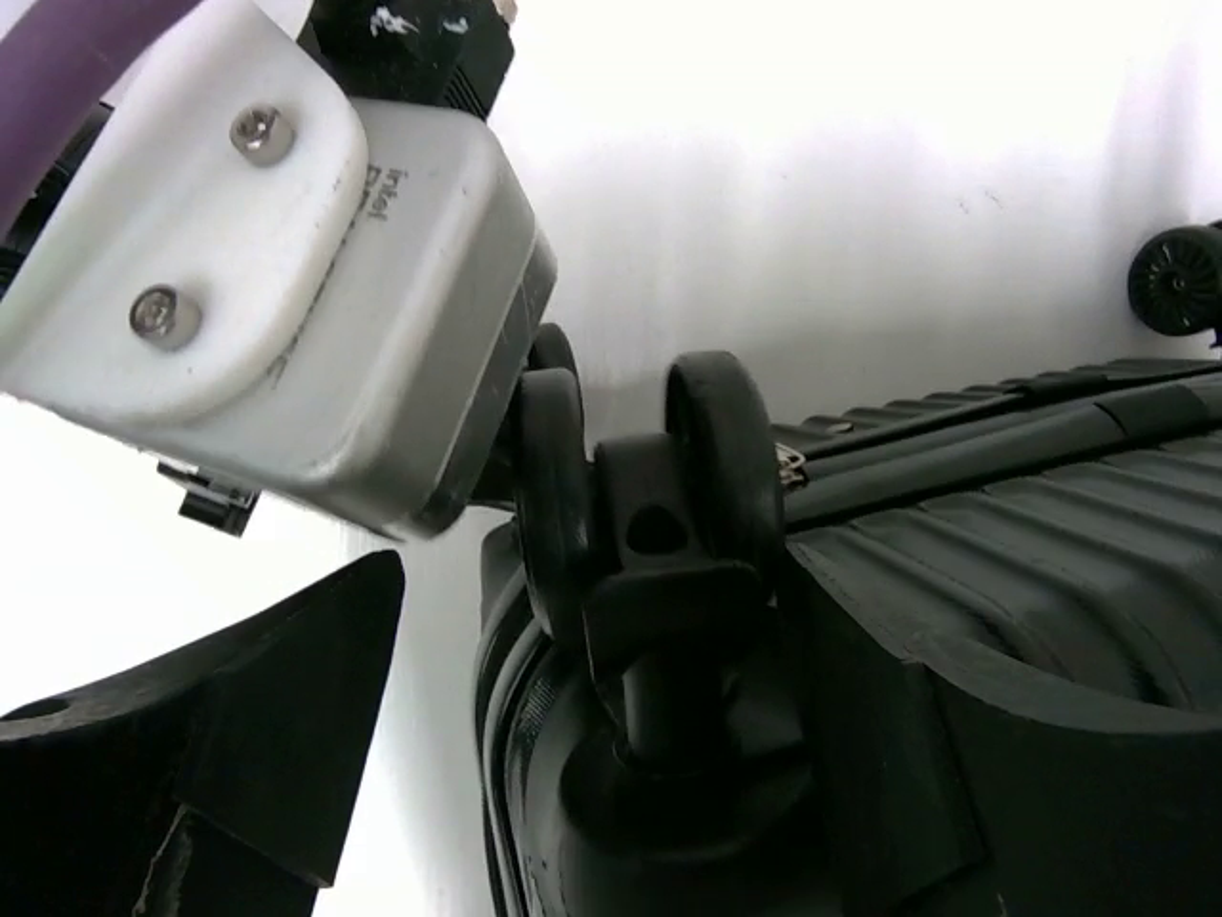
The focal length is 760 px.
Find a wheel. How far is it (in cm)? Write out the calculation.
Position in the image: (1177, 266)
Opposite edges: (1175, 230), (1175, 335)
Size in the image = 335 − 230 = 105 px
Physical size ≈ 5.0 cm
Distance = focal length × physical size / size in the image = 760 × 5.0 / 105 = 36.2 cm
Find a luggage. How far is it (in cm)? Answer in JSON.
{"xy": [871, 660], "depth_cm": 9.5}
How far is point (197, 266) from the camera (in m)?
0.072
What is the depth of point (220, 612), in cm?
30.0
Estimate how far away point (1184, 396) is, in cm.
23.2
